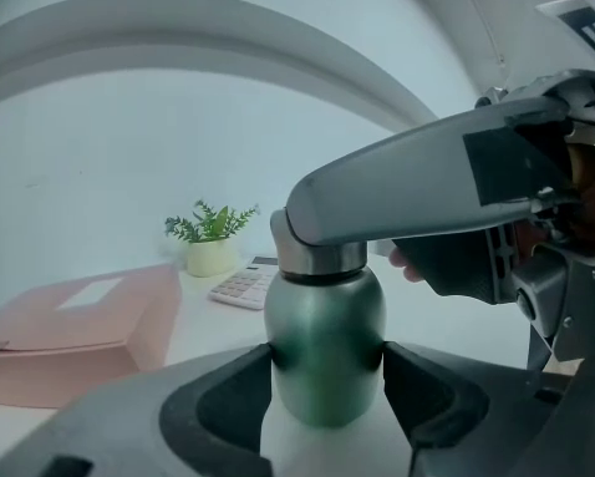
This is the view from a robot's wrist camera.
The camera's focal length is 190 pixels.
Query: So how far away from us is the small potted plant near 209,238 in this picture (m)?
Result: 0.443 m
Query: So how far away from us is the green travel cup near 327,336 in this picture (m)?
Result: 0.070 m
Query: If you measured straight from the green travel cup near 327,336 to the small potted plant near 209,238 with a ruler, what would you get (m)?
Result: 0.437 m
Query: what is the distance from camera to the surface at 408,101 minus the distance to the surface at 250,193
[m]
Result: 0.186 m
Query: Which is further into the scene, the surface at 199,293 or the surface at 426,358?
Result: The surface at 199,293
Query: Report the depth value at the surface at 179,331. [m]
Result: 0.210 m
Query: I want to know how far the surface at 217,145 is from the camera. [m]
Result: 0.498 m
